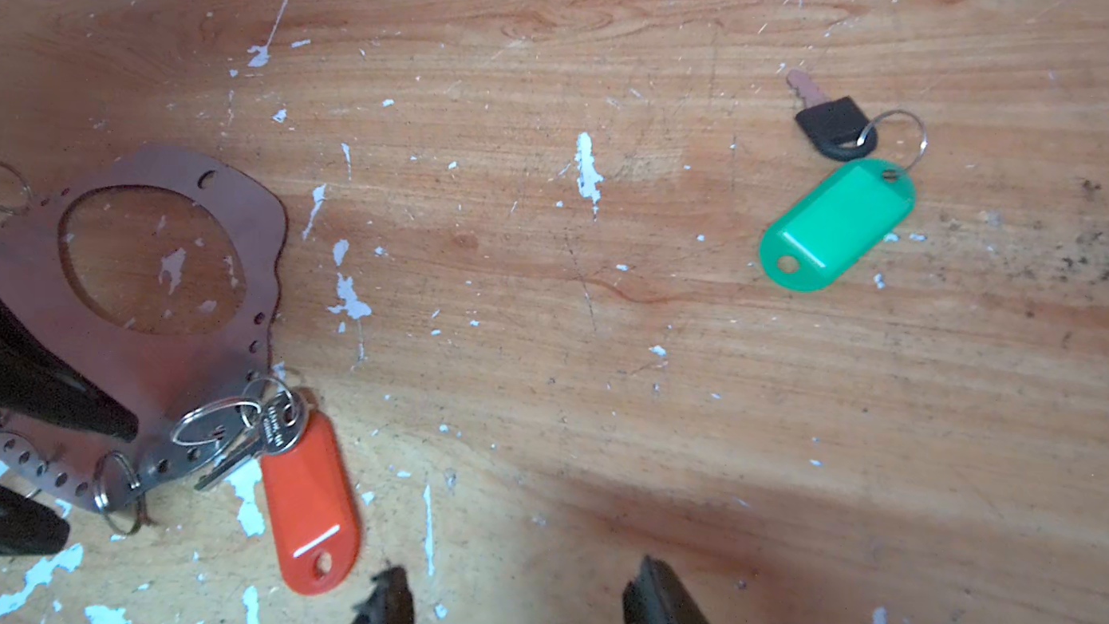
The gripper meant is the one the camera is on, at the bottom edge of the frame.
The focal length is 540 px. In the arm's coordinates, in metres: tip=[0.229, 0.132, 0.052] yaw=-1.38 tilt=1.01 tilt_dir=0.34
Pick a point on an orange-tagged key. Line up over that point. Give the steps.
Orange-tagged key: pixel (313, 520)
Going straight down, the gripper lands at: (569, 602)
Gap right in the image ~ -0.069 m
Gap up in the image ~ 0.018 m
Image right, in the arm's axes = (cos(yaw), sin(yaw)) = (cos(-1.38), sin(-1.38)) = (0.190, -0.982)
Image up, in the arm's axes = (-sin(yaw), cos(yaw)) = (0.982, 0.190)
Move = gap right * image right + gap up * image up = -0.069 * (0.190, -0.982) + 0.018 * (0.982, 0.190) = (0.005, 0.071) m
Goal = tip + move = (0.229, 0.132) + (0.005, 0.071) = (0.234, 0.203) m
Distance to move = sqrt(0.005**2 + 0.071**2) = 0.071 m
Lined up before moving (within 0.02 m)? 0.071 >= 0.02, so no
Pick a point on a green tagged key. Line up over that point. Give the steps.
Green tagged key: pixel (861, 201)
Going straight down, the gripper lands at: (569, 602)
Gap right in the image ~ 0.089 m
Gap up in the image ~ 0.094 m
Image right, in the arm's axes = (cos(yaw), sin(yaw)) = (cos(-1.38), sin(-1.38)) = (0.190, -0.982)
Image up, in the arm's axes = (-sin(yaw), cos(yaw)) = (0.982, 0.190)
Move = gap right * image right + gap up * image up = 0.089 * (0.190, -0.982) + 0.094 * (0.982, 0.190) = (0.109, -0.070) m
Goal = tip + move = (0.229, 0.132) + (0.109, -0.070) = (0.338, 0.062) m
Distance to move = sqrt(0.109**2 + (-0.070)**2) = 0.130 m
Lined up before moving (within 0.02 m)? 0.130 >= 0.02, so no
